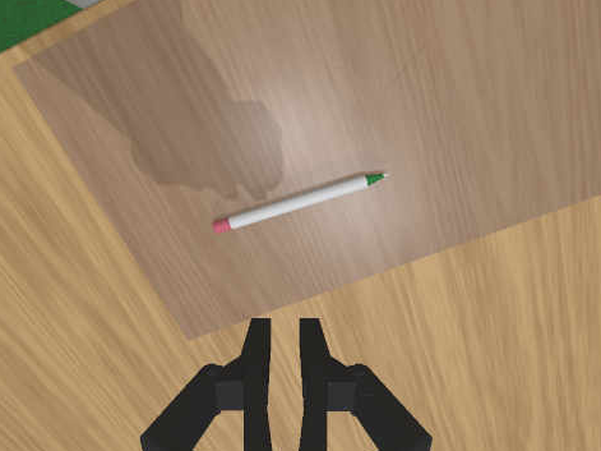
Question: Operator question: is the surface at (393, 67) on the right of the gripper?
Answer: Yep.

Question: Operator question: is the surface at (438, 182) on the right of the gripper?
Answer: Yep.

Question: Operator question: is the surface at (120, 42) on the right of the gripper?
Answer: Nope.

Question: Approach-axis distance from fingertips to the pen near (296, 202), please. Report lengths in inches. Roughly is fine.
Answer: About 5 in along the axis.

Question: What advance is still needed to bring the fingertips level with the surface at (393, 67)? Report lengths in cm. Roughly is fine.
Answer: 13 cm.

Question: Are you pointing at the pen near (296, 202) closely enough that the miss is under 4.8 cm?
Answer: Yep.

